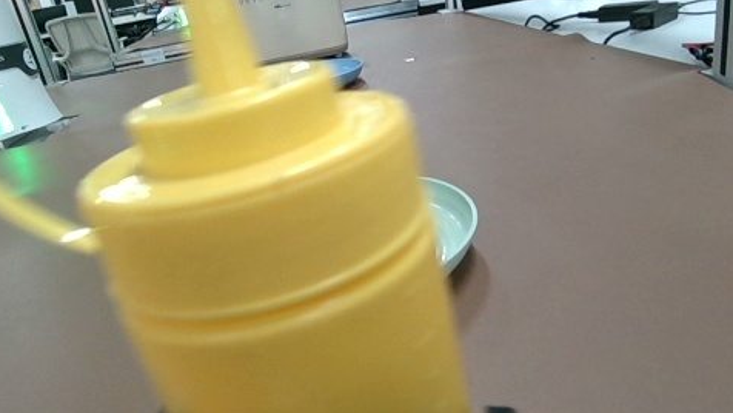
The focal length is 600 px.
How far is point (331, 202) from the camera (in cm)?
8.1
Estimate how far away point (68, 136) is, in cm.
95.9
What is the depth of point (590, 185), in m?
0.466
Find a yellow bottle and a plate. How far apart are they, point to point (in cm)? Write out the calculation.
Yellow bottle: pixel (264, 225), depth ≈ 7.9 cm
Plate: pixel (456, 213), depth ≈ 42.1 cm
Difference across the image ≈ 6.8 cm
Depth difference = 42.1 − 7.9 = 34.2 cm
Distance = √(difference across the image² + depth difference²) = √(6.8² + 34.2²) = 34.9 cm
